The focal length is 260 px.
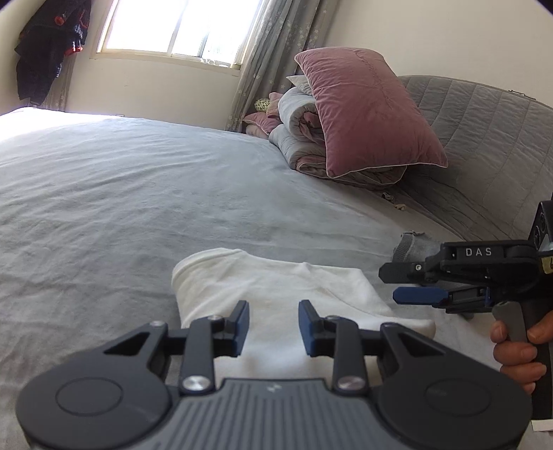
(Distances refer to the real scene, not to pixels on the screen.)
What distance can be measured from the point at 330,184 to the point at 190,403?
0.845 metres

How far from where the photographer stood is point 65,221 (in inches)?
10.30

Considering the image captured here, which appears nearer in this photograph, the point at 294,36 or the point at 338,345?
the point at 338,345

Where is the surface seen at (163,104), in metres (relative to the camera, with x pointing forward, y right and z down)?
(1.999, -0.983, -1.071)

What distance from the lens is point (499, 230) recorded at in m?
0.615

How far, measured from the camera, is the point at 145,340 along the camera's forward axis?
0.256 feet

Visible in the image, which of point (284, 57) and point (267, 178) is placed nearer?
point (267, 178)

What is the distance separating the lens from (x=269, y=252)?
35.2cm

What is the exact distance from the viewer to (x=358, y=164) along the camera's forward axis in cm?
76.0

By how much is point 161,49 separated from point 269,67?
1023 mm

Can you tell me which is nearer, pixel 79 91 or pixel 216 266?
pixel 216 266

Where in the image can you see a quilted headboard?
[488,143]

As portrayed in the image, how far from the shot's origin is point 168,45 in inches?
72.86

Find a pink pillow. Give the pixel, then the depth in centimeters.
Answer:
(367,111), 72.5 centimeters

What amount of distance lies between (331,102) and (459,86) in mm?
678

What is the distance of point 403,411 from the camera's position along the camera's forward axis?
0.143ft

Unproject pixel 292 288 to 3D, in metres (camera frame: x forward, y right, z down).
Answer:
(0.214, 0.014, 0.052)

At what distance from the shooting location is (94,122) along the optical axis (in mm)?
868

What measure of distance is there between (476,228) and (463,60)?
0.861 metres
